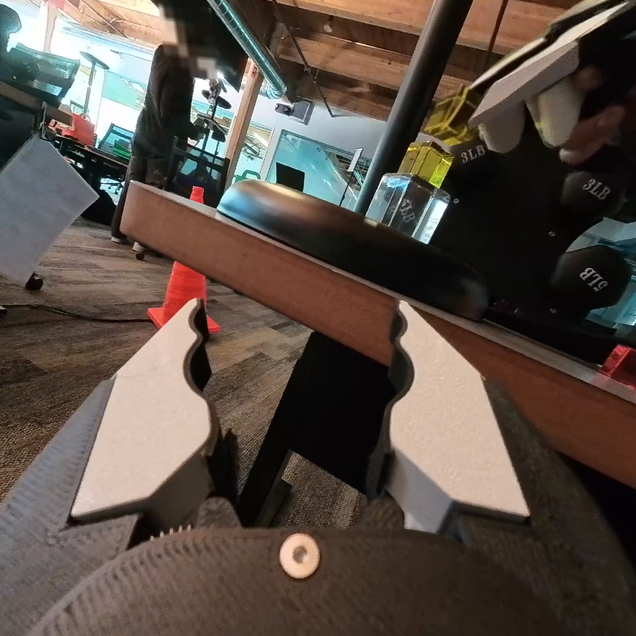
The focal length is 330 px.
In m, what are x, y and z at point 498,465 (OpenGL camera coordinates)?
(0.037, -0.031, -0.068)

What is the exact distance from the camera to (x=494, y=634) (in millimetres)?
42

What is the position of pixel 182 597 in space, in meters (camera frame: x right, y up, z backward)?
(-0.019, -0.039, -0.043)

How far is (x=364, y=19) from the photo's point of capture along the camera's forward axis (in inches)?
150.42

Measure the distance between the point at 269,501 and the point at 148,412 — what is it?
3.048ft

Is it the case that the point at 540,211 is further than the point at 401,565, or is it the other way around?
the point at 540,211

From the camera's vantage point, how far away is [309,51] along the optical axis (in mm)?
5128

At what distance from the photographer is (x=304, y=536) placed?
50 millimetres

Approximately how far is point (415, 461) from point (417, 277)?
147 mm

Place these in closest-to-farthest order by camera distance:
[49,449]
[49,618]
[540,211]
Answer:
1. [49,618]
2. [49,449]
3. [540,211]

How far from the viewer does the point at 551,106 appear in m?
0.227

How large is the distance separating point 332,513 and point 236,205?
3.202 feet

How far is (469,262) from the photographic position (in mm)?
488

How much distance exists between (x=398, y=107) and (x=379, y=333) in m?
0.217

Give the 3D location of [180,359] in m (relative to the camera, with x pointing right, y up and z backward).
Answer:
(-0.041, -0.012, -0.094)

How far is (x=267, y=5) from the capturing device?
4.663 m

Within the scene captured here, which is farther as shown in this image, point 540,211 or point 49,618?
point 540,211

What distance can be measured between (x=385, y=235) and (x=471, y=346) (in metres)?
0.086

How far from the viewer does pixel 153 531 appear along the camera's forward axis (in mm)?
58

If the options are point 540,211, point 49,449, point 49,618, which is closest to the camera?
point 49,618

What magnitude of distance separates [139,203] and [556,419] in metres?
0.236

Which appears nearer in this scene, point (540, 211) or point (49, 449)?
point (49, 449)

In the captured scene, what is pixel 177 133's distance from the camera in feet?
8.883
